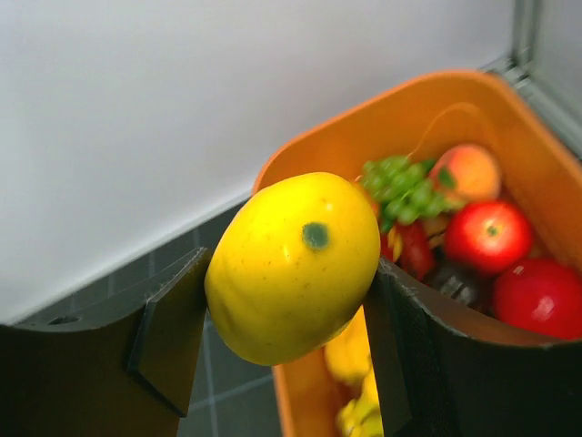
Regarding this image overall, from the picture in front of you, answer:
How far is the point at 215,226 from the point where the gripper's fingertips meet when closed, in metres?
0.507

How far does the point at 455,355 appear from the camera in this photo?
6.3 centimetres

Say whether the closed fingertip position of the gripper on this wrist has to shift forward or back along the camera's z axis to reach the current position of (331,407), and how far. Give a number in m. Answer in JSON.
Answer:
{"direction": "forward", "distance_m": 0.192}

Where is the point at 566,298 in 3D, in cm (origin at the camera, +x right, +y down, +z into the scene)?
(22.4, 6.6, 28.9)

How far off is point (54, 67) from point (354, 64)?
38.2cm

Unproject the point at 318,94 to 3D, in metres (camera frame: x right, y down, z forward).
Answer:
(0.039, -0.184, 0.529)

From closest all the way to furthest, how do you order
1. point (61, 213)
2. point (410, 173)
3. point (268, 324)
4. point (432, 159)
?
point (268, 324) → point (410, 173) → point (432, 159) → point (61, 213)

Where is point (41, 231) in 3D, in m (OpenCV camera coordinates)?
(-0.438, 0.024, 0.614)

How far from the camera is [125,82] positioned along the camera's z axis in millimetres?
448

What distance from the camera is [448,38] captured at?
508mm

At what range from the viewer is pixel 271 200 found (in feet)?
0.349

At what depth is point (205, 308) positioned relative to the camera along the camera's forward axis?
0.133 m

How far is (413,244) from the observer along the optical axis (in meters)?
0.393

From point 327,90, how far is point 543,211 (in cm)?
32.5

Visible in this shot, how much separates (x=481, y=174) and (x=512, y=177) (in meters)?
0.031

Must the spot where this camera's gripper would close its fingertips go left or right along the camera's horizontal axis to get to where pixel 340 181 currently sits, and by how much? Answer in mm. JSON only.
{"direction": "right", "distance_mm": 18}

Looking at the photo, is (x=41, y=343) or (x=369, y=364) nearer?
(x=41, y=343)

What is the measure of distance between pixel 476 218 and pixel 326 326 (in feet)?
0.967

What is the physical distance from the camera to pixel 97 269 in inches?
28.21

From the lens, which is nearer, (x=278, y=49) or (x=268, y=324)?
(x=268, y=324)

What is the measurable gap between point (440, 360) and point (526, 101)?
56.9 centimetres

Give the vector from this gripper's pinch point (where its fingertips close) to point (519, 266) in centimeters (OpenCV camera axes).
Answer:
(20.7, 2.5, 16.8)

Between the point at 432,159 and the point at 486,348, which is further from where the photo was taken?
the point at 432,159

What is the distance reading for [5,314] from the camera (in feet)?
2.545

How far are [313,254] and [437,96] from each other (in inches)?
13.67

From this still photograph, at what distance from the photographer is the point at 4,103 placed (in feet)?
1.422

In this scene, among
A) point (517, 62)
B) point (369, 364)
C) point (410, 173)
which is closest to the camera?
point (369, 364)
